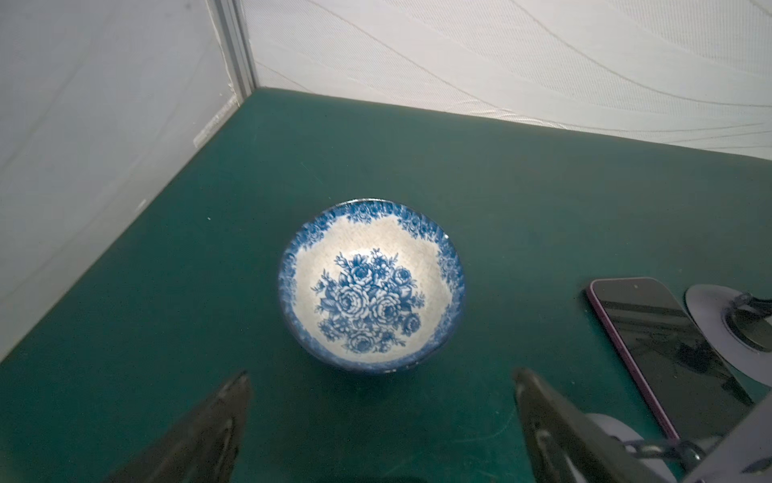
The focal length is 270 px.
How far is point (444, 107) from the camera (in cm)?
42.9
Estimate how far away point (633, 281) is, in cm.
24.2
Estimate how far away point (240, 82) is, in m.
0.427
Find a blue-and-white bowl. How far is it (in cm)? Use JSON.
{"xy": [371, 275], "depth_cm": 21.9}
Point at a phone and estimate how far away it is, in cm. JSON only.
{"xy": [698, 401], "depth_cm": 18.7}
